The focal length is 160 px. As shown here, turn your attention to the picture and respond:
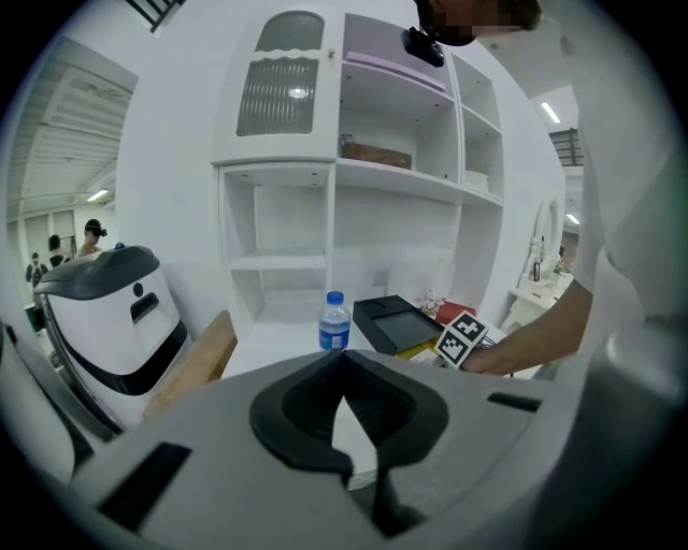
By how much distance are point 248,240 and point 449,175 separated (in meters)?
0.714

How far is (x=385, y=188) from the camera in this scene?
0.608 m

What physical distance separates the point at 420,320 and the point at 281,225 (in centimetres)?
63.8

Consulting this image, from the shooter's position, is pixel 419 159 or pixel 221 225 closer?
pixel 221 225

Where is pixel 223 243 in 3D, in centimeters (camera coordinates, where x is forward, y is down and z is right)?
(34.9, -7.2, -30.0)

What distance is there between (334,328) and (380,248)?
1.760ft

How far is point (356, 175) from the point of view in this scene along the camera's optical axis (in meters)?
0.452

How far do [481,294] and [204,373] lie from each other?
1.130 meters

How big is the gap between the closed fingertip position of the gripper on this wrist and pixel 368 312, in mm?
438

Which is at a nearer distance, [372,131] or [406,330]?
[406,330]

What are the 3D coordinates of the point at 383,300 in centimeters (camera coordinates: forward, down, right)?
(61.7, 11.1, 15.8)

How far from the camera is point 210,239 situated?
61.2 centimetres

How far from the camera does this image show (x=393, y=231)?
0.728 m

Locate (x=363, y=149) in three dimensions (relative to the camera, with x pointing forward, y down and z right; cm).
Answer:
(39.2, -34.6, 5.9)

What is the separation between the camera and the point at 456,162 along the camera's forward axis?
0.403m

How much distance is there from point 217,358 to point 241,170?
595mm

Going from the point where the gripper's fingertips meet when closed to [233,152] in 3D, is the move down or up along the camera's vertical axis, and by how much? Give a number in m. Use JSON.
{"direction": "up", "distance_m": 0.328}

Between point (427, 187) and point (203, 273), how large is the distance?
41.11 inches

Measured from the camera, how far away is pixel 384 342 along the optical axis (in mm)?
414

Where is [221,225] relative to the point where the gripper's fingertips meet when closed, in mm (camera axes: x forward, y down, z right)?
(227, -169, -306)

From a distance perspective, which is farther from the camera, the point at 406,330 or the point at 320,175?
the point at 406,330

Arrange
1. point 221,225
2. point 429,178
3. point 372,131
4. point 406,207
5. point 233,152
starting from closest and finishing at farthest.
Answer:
point 233,152 < point 221,225 < point 429,178 < point 372,131 < point 406,207

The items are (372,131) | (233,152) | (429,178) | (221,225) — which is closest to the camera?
(233,152)

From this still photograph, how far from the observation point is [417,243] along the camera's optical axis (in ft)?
2.514

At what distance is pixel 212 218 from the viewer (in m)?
0.584

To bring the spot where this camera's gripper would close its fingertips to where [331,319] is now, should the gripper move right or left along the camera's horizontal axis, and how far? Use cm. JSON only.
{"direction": "left", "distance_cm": 2.9}

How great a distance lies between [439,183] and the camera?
1.353ft
